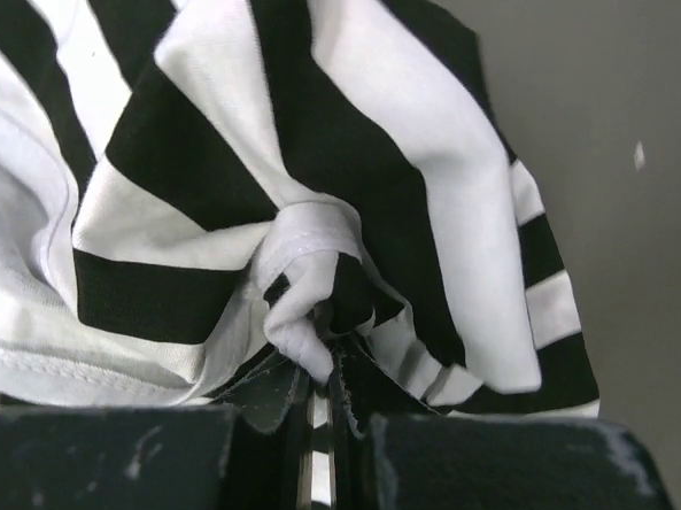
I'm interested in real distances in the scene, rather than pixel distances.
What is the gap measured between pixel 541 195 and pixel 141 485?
16.5cm

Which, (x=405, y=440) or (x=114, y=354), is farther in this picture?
(x=114, y=354)

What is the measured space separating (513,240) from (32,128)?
5.96 inches

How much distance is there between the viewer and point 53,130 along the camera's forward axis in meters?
0.140

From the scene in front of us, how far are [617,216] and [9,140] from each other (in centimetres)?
21.0

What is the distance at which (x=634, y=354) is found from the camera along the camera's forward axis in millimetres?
163

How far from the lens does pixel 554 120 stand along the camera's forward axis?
0.165 metres

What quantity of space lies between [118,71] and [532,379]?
0.477 feet

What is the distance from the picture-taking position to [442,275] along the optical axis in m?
0.123

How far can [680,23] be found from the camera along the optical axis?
0.164 metres

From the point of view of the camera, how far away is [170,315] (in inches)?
4.59

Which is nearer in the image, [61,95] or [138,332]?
[138,332]

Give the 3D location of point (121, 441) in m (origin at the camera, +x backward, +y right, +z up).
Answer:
(-0.032, -0.016, -0.013)

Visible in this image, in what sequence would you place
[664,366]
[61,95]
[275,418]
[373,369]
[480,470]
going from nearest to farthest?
[480,470], [275,418], [373,369], [61,95], [664,366]

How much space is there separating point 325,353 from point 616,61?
153 mm

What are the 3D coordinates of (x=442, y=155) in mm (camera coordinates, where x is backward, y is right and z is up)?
(-112, 25, 24)

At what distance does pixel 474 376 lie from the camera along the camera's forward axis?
13.0 centimetres

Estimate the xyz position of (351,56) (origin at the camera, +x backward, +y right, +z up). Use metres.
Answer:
(-0.108, 0.003, 0.048)

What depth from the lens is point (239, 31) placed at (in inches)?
3.90

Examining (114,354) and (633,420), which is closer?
(114,354)

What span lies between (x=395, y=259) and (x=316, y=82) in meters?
0.052

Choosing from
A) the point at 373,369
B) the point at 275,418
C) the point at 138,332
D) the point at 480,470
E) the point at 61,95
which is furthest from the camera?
the point at 61,95

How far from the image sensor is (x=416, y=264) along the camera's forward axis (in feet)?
0.415
